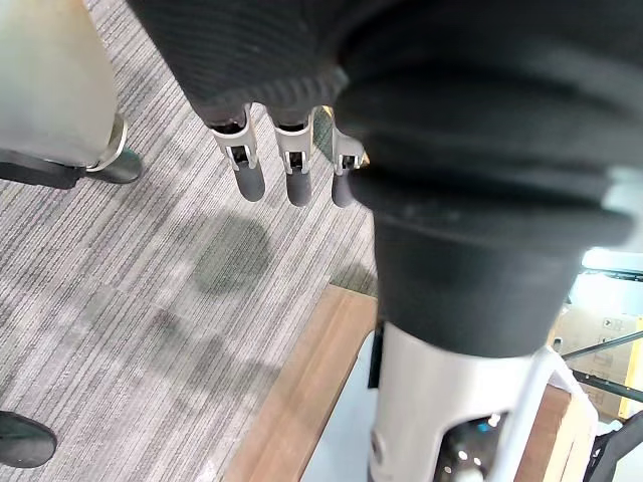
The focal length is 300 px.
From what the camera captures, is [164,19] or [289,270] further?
[289,270]

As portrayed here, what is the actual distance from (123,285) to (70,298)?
0.072 metres

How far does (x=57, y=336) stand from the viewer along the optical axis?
1.569 feet

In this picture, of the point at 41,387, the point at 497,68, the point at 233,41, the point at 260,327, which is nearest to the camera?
the point at 497,68

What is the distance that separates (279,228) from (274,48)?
61.4 cm

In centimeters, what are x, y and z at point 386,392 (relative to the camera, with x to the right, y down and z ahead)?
(1.4, 3.7, 7.8)

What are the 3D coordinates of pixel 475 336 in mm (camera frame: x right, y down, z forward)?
(30, 18, 62)

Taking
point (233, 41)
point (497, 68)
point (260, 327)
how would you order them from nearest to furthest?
point (497, 68), point (233, 41), point (260, 327)

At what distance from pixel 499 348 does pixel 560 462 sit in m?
0.494

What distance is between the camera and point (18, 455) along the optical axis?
433mm

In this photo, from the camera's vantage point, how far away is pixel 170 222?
0.553 m

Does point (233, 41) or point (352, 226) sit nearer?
point (233, 41)

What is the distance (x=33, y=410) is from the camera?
0.466 m

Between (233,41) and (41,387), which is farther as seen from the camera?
(41,387)

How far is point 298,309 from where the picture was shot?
0.721 meters

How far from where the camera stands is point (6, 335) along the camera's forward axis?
444 mm

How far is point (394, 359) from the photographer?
0.073 meters

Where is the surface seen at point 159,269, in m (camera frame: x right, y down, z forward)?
(-0.309, 0.035, 0.548)

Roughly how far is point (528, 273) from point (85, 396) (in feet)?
2.204

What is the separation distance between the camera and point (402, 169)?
0.061 m

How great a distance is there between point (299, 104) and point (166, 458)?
72.0cm

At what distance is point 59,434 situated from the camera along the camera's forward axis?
48.6 centimetres

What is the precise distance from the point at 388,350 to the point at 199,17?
0.084m
